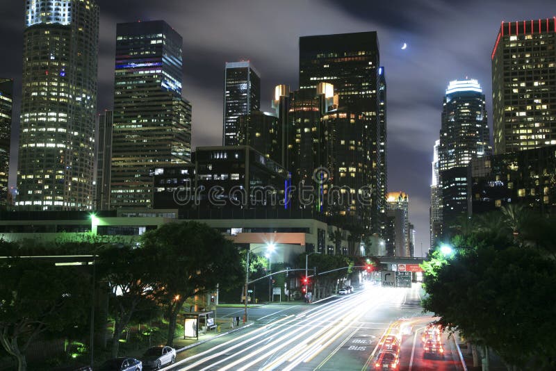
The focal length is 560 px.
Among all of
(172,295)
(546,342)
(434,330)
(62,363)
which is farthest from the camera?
(434,330)

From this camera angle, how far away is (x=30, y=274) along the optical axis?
34.9 meters

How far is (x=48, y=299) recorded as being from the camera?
115 feet

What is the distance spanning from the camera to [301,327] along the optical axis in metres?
68.1

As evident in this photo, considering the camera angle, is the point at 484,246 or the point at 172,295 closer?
the point at 484,246

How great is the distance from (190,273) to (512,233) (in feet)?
126

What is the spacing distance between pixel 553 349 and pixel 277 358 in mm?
24478

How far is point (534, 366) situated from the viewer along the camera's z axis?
30578 mm

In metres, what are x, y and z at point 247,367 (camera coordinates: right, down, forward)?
(-2.39, 14.08, 42.94)

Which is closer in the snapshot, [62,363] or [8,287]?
[8,287]

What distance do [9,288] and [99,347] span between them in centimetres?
1581

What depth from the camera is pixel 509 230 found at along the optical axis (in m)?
66.1

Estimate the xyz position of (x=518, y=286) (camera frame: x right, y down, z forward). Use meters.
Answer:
(13.19, 5.55, 30.56)

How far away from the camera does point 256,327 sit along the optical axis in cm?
6912

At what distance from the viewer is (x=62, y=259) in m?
48.5

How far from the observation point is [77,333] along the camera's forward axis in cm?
3891

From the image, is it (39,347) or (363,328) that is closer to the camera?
(39,347)

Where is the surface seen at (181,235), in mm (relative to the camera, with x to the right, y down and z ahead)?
(-10216, 5348, 59062)

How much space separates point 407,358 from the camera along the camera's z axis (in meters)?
48.9

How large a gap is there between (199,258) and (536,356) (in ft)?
120

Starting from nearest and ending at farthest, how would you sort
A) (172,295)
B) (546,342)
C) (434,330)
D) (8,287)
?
(546,342) < (8,287) < (172,295) < (434,330)

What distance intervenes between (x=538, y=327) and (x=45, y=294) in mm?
28782

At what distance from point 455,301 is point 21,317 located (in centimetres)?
2705
